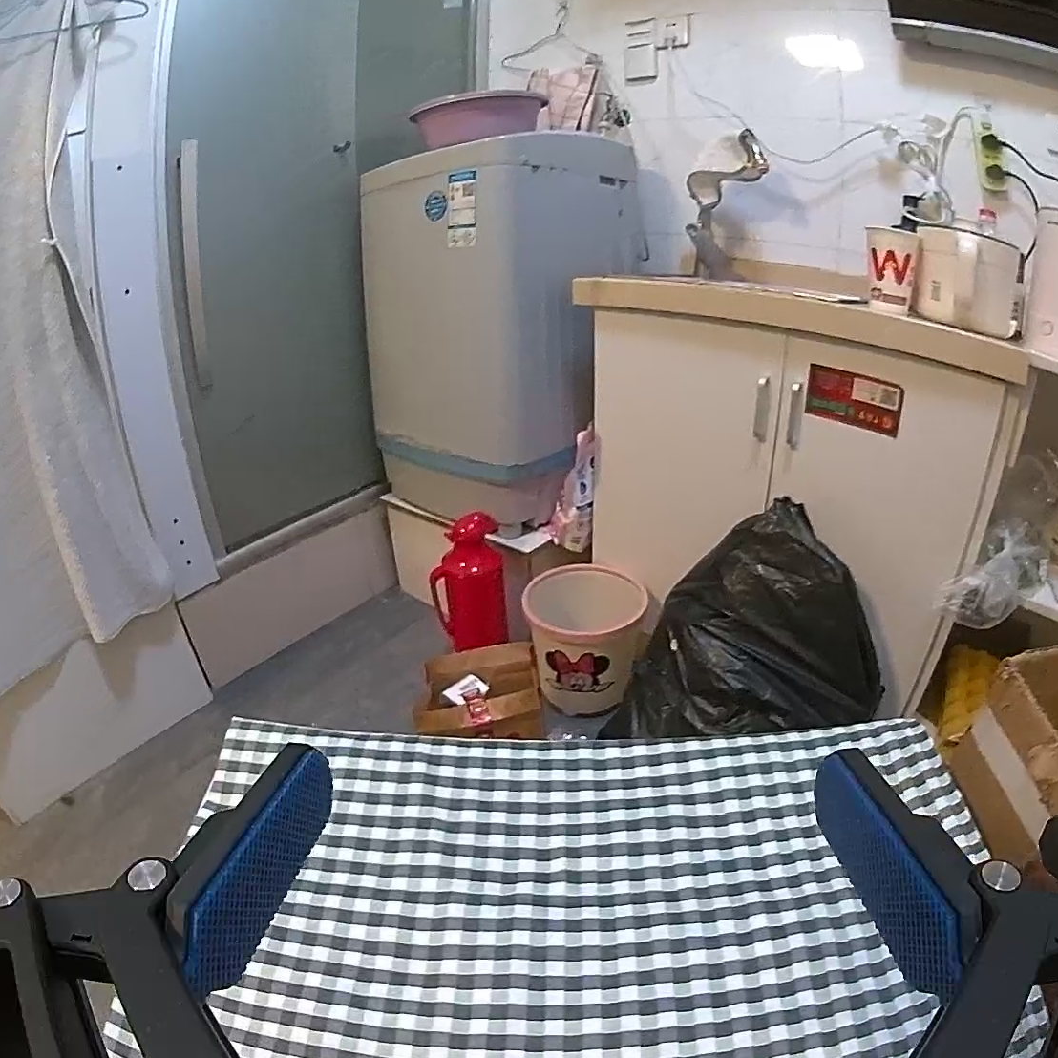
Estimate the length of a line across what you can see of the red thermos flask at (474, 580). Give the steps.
Actual size: about 15.3 cm
Edge pixels: (428, 587), (504, 576)
Size in the image = sqrt((504 - 428)^2 + (587 - 576)^2) = 77 px
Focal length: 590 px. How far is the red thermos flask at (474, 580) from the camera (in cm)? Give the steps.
Distance from the camera = focal length * actual size / size in the image = 590 * 15.3 / 77 = 117.2 cm
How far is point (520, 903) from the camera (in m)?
0.317
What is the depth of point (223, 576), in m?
1.142
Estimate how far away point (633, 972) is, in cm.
27.7
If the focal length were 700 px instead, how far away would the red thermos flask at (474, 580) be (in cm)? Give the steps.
Distance from the camera = focal length * actual size / size in the image = 700 * 15.3 / 77 = 139.1 cm
